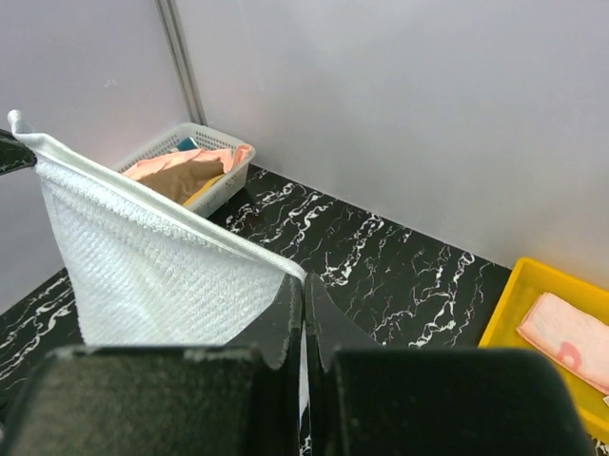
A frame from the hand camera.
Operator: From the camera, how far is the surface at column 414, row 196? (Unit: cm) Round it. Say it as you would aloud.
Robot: Seventy-eight centimetres.
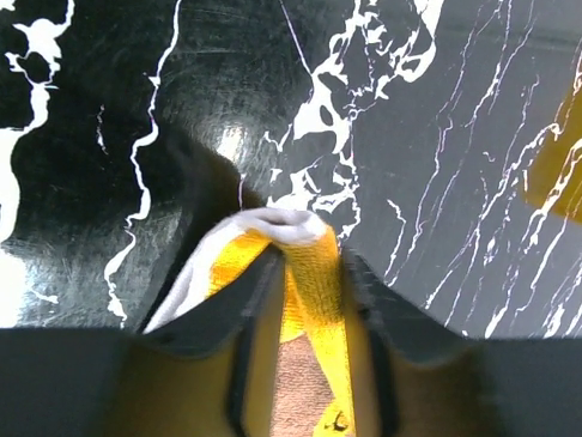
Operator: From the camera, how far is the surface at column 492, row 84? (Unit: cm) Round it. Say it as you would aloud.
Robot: Twenty-two centimetres.
